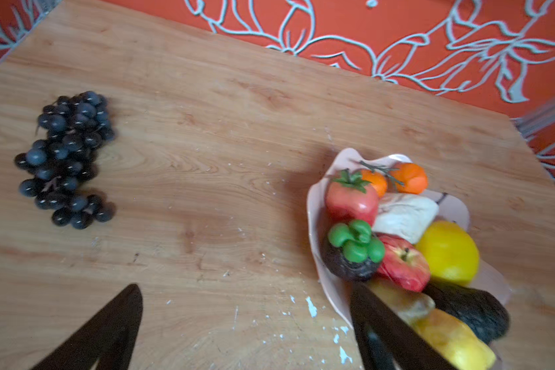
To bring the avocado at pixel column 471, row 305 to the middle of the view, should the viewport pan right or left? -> right
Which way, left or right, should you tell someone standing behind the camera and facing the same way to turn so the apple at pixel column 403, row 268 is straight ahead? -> right
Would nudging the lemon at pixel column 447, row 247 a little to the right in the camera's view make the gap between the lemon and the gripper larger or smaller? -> larger
